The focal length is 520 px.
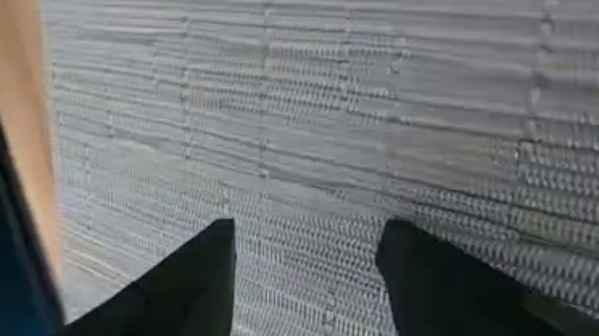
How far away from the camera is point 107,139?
149mm

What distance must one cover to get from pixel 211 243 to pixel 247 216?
0.126 ft

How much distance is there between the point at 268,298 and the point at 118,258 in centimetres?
5.6

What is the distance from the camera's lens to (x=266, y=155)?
121mm

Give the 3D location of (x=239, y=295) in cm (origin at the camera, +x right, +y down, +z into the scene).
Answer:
(-1.6, 3.3, 13.5)

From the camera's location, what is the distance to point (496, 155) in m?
0.095

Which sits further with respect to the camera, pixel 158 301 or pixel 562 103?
pixel 562 103

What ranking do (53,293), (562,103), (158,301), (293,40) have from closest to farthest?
1. (158,301)
2. (562,103)
3. (293,40)
4. (53,293)

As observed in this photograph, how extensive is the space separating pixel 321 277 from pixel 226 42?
5.8 centimetres

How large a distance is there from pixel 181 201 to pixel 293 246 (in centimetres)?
3.6

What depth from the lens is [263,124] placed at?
0.392 ft

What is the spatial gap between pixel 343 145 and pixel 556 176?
0.130 ft

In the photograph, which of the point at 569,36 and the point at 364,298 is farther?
the point at 364,298

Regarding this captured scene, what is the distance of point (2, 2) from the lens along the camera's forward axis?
0.161 meters

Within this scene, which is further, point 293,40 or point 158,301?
point 293,40

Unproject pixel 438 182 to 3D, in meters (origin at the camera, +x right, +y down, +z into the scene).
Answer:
(0.026, 0.003, 0.101)

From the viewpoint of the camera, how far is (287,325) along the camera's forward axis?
12.9cm

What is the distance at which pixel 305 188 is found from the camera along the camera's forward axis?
11.7cm

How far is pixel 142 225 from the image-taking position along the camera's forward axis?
149mm

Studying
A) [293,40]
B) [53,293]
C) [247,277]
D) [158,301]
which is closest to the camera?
[158,301]

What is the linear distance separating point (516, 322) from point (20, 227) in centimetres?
17.6

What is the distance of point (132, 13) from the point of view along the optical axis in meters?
0.133

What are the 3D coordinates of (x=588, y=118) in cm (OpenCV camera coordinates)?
(4.6, -0.8, 8.7)
